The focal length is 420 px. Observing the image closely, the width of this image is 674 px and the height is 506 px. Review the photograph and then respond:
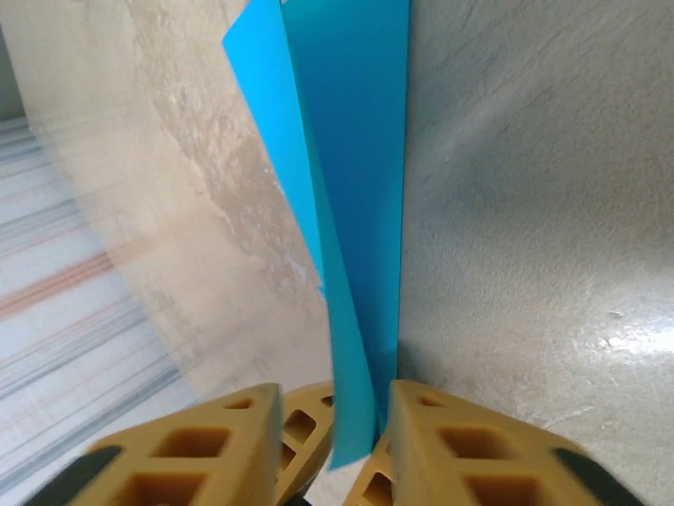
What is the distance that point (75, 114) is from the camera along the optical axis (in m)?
0.398

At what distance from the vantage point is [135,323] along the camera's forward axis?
68.6cm

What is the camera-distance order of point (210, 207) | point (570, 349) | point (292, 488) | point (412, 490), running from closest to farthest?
point (412, 490) → point (570, 349) → point (292, 488) → point (210, 207)

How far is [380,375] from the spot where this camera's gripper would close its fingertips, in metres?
0.080

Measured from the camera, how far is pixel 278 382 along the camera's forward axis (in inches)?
12.30

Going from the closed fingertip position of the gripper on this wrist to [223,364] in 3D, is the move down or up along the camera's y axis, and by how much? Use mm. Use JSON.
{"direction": "down", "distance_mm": 80}

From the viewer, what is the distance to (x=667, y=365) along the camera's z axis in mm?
96

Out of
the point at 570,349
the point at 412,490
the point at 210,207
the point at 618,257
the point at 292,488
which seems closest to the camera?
the point at 412,490

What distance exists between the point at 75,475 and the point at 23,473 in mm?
726

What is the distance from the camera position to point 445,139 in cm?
11.2

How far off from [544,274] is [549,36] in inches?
2.24

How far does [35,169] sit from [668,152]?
81.7 cm

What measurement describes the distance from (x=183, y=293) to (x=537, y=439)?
38.3 cm

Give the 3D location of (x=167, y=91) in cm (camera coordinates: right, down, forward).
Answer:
(-9.0, -8.6, 22.4)

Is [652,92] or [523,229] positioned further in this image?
[523,229]

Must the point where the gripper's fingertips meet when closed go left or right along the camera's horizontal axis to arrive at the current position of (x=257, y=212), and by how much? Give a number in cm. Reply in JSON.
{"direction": "left", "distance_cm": 4.0}

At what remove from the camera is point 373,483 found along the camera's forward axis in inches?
5.68

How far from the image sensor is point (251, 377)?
36.5 centimetres

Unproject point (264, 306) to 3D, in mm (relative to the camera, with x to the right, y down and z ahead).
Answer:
(-44, 35, 262)

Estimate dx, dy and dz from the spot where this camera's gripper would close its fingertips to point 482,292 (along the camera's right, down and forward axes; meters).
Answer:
(0.045, -0.021, 0.033)

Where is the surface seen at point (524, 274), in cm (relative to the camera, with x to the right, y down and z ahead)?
(5.2, 0.7, 11.3)

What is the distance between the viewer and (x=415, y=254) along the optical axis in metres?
0.141

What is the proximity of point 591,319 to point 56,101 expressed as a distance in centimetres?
51.5

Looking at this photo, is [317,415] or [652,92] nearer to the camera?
[652,92]

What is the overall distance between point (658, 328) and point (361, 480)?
103mm

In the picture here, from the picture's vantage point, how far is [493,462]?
0.060 meters
